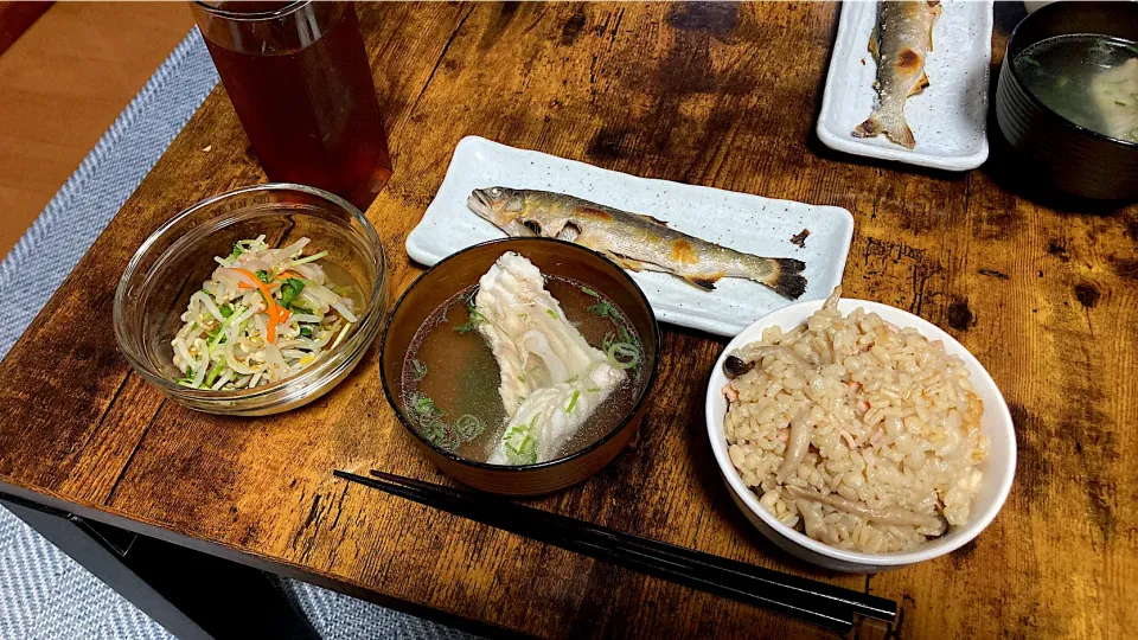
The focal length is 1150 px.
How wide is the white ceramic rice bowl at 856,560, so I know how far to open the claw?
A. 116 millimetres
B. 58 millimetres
A
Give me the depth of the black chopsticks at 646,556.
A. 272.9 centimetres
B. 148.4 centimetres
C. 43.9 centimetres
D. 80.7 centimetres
C
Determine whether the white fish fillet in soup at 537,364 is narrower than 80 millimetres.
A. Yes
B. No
A
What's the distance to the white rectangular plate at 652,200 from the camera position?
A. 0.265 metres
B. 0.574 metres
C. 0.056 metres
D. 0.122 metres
B
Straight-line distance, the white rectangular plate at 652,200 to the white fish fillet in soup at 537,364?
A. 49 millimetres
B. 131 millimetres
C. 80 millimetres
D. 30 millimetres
B
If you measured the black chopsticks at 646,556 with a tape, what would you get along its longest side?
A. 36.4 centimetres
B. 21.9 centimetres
B
